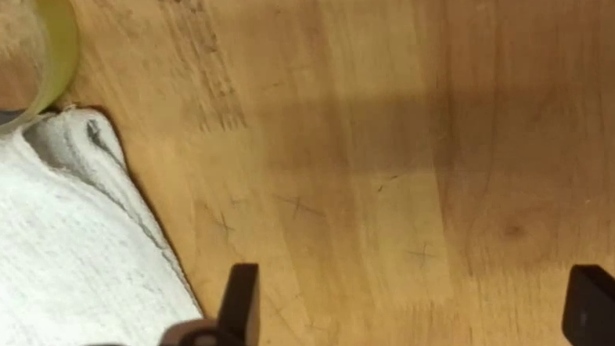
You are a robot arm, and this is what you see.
Of the yellow tape roll at column 61, row 37 and point column 447, row 235, the one in front from the camera's view is the yellow tape roll at column 61, row 37.
Between the yellow tape roll at column 61, row 37 and point column 549, row 290, the distance is 0.25 metres.
Along the camera's viewing axis, point column 549, row 290 is 0.28 metres out.
Point column 70, row 102 and point column 447, row 235 are 0.18 metres apart.
